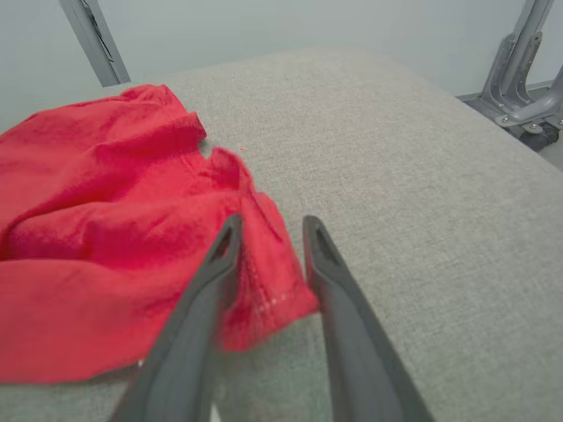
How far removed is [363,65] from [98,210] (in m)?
0.314

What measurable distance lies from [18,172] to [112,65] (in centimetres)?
51.1

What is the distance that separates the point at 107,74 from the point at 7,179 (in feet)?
1.717

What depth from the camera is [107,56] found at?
0.575 metres

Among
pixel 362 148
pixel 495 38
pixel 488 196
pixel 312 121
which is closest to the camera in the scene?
pixel 488 196

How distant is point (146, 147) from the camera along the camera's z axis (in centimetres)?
20.3

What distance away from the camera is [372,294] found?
130mm

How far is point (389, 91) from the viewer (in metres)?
0.272

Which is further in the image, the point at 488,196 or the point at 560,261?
the point at 488,196

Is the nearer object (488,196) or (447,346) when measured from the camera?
(447,346)

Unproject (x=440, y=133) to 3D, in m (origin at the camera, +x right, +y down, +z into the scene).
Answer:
(0.121, -0.059, 0.217)

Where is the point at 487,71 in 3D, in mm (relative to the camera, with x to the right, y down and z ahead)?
(597, -406, 813)

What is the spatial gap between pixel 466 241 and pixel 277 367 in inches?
4.42

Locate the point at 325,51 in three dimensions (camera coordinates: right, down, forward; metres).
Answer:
(0.059, -0.215, 0.381)

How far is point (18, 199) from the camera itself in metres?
0.173

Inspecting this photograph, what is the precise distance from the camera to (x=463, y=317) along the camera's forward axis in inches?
4.74

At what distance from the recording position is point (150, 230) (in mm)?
143

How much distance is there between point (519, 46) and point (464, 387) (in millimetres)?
936

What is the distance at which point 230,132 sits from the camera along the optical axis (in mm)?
239

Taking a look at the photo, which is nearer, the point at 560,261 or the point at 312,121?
the point at 560,261

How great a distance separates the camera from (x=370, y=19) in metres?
0.644

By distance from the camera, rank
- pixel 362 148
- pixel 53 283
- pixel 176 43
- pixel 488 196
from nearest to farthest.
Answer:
pixel 53 283
pixel 488 196
pixel 362 148
pixel 176 43

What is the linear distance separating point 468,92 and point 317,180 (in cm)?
92.5
